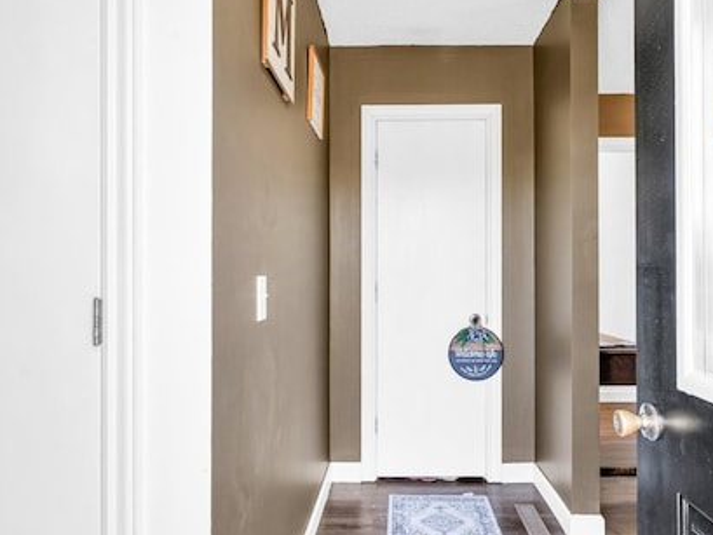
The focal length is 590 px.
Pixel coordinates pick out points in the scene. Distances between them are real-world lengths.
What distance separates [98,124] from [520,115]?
2.77 m

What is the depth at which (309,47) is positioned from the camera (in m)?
2.71

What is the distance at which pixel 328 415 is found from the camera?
3480mm

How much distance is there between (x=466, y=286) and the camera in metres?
3.43

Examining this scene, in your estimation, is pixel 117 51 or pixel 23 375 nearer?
pixel 23 375

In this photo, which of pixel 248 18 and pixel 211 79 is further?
pixel 248 18

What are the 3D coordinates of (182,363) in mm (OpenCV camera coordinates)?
(-341, 190, 1223)

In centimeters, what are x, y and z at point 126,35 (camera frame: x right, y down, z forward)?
(-43, -44, 117)

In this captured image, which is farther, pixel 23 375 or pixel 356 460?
pixel 356 460

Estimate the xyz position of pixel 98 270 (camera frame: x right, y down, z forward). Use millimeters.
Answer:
(-455, 6, 1114)

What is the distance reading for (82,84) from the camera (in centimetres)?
105

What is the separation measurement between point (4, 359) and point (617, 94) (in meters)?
4.61

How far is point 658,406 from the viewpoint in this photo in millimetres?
861

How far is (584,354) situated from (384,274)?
50.5 inches

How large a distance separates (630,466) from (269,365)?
8.53 ft

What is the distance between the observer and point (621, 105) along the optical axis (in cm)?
444

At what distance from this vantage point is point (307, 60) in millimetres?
2692

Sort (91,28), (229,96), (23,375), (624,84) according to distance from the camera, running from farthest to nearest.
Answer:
(624,84) > (229,96) > (91,28) > (23,375)

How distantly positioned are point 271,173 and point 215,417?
87cm

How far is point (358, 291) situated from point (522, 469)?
140 centimetres

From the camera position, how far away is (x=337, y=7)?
9.89 feet

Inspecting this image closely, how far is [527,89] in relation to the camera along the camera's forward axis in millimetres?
3389

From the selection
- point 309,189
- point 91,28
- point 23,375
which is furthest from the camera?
point 309,189
